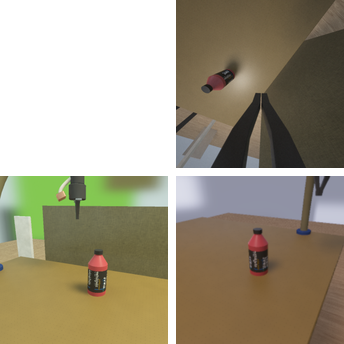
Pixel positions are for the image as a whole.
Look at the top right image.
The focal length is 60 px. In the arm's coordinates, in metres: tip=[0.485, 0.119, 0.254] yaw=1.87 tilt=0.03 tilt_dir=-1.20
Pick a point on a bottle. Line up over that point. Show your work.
Bottle: at (218, 81)
Going straight down, the gripper lands at: (263, 65)
Error right in the picture ≈ -0.171 m
Error up in the picture ≈ -0.040 m
Picture right, in the arm's axes = (cos(yaw), sin(yaw)) = (cos(1.87), sin(1.87)) = (-0.295, 0.956)
Picture up, in the arm's axes = (-sin(yaw), cos(yaw)) = (-0.956, -0.295)
Move = error right · picture right + error up · picture up = -0.171 · (-0.295, 0.956) + (-0.040) · (-0.956, -0.295) = (0.089, -0.152) m
Target = tip + move = (0.485, 0.119) + (0.089, -0.152) = (0.574, -0.033) m
Distance to move = √(0.089² + (-0.152)²) = 0.176 m
Lined up already (within 0.02 m)? 0.176 ≥ 0.02, so no
